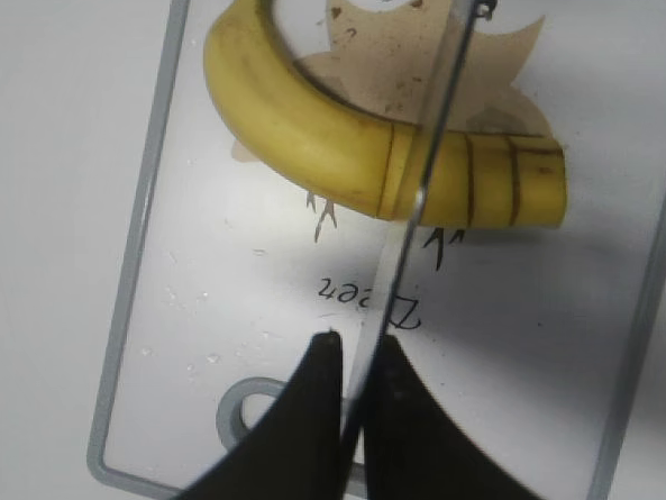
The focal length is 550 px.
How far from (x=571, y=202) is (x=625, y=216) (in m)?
0.02

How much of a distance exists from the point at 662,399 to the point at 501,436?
68 millimetres

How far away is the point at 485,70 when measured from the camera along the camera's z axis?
0.22m

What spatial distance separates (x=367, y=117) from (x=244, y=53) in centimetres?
5.1

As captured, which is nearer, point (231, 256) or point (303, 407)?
point (303, 407)

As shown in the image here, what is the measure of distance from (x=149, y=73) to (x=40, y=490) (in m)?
0.20

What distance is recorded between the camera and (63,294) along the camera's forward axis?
10.18 inches

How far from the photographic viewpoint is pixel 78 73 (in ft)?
0.80

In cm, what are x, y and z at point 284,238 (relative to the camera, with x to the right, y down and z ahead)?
(-2.1, -0.5, 23.8)

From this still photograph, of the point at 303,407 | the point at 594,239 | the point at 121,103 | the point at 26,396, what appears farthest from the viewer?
the point at 26,396

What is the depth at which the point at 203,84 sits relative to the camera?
0.768ft

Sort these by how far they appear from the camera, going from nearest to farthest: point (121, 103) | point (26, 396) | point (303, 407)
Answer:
point (303, 407)
point (121, 103)
point (26, 396)

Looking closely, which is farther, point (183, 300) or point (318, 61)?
point (183, 300)

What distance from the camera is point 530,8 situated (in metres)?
0.21

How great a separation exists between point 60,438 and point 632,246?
10.57 inches

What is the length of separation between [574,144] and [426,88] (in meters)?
0.06

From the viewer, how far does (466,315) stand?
232 mm

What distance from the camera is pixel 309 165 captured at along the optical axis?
0.674ft

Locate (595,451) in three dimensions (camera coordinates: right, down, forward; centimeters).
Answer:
(10.9, 8.3, 23.2)

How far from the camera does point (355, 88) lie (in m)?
0.23

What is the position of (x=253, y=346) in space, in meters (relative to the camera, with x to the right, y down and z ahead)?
(-0.035, 0.042, 0.245)

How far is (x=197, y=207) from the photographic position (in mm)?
241

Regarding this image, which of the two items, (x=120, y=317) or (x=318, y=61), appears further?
(x=120, y=317)
